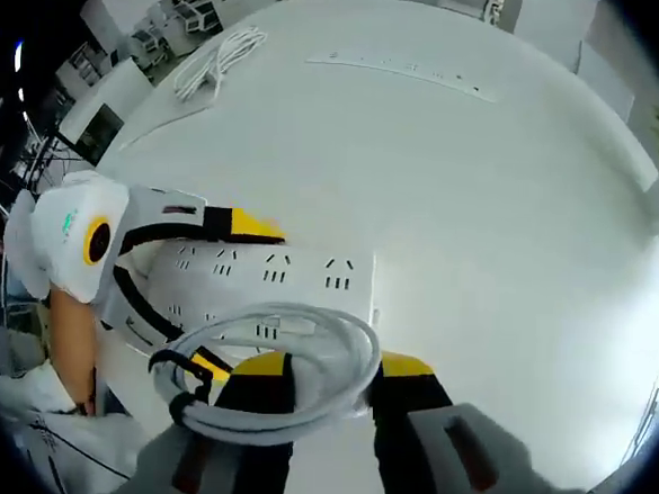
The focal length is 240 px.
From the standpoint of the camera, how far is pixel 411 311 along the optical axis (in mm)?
175

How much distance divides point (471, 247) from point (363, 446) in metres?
0.196

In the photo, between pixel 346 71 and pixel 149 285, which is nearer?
pixel 149 285

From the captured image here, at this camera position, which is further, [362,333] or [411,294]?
[411,294]

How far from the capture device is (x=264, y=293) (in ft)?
0.539

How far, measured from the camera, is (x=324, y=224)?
20.6 centimetres

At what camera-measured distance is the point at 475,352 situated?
15.7 cm

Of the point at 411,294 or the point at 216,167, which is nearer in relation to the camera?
the point at 411,294

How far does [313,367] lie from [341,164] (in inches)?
7.33

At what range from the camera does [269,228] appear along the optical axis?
194mm

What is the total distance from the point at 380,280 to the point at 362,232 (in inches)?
1.72

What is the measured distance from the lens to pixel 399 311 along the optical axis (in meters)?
0.177

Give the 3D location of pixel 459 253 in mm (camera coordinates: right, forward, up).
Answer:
(111, 184, -5)

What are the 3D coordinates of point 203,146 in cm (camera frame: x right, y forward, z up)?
(-16.6, 26.4, 13.3)

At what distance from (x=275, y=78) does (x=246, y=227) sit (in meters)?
0.270

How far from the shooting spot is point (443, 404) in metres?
0.062

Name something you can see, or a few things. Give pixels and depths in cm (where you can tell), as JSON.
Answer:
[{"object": "strip", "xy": [261, 286], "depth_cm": 16.7}, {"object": "cable coil", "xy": [275, 434]}]

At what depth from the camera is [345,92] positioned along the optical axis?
0.261 metres
